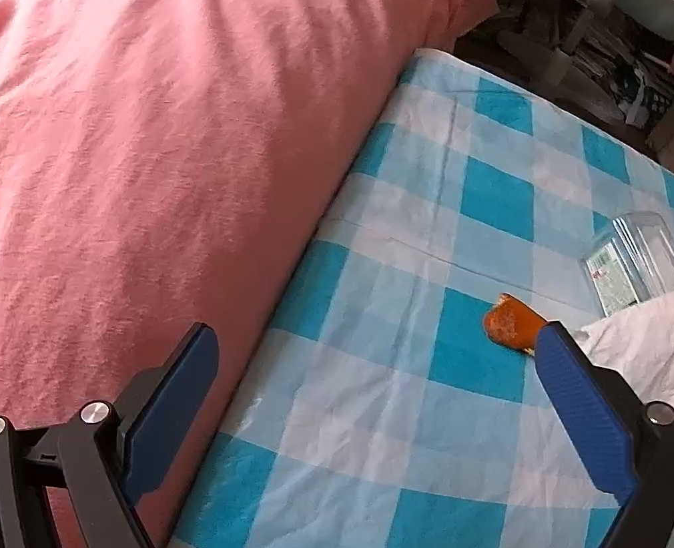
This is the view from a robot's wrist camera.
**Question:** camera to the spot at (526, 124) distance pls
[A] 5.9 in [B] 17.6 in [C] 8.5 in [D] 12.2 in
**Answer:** [D]

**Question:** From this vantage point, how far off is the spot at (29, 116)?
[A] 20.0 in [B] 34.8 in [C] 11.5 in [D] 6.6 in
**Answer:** [D]

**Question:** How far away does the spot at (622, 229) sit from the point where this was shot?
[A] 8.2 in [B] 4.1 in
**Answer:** [A]

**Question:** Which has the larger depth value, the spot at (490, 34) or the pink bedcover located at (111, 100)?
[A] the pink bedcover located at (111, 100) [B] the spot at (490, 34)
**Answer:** [B]

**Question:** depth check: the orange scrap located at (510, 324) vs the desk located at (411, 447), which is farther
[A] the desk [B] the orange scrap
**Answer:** [B]

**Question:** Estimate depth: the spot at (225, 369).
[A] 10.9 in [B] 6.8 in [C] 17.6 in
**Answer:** [B]

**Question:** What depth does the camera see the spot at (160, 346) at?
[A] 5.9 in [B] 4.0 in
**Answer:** [A]

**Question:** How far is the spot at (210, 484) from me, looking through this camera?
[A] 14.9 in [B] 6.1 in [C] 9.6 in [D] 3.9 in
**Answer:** [B]

